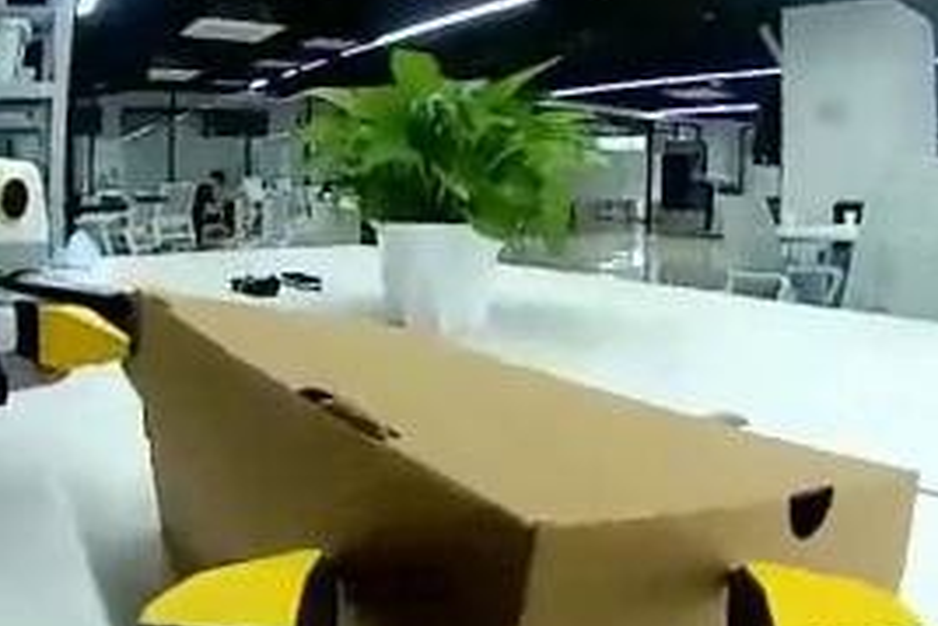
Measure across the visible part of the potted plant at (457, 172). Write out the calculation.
Real size ≈ 27.2 cm
Opposite edges: (370, 223), (567, 109)
Apparent size = √((567 − 370)² + (223 − 109)²) = 228 px
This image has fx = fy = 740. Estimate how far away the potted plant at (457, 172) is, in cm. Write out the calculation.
Distance = focal length × real size ÷ apparent size = 740 × 27.2 ÷ 228 = 88.3 cm
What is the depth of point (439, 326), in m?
0.885
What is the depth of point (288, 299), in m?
1.101
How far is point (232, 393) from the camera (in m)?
0.184
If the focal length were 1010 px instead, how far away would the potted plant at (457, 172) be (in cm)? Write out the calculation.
Distance = focal length × real size ÷ apparent size = 1010 × 27.2 ÷ 228 = 120.5 cm
